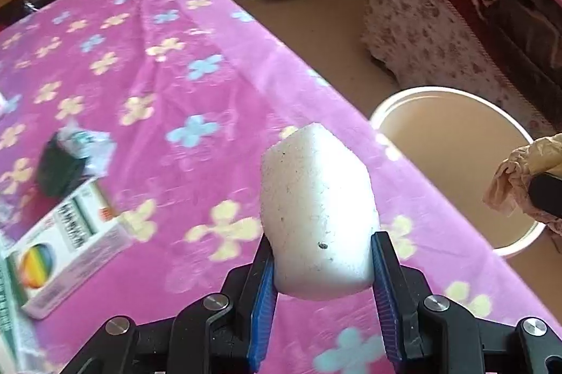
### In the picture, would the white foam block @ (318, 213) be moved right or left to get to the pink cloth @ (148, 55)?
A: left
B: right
A: left

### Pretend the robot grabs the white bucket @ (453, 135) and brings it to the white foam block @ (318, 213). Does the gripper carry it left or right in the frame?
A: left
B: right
A: left

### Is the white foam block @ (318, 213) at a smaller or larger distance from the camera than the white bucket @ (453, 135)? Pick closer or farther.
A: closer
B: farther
A: closer

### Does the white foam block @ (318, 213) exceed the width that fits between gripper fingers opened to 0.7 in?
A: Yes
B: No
A: Yes

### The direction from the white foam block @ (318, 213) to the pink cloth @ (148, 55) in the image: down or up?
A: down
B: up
B: up

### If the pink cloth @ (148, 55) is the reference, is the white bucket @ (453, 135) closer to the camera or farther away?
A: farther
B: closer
A: farther

